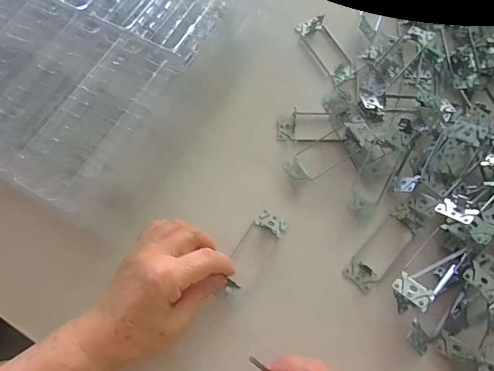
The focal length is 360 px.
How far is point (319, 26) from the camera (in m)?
0.457
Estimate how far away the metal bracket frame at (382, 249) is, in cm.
38.1
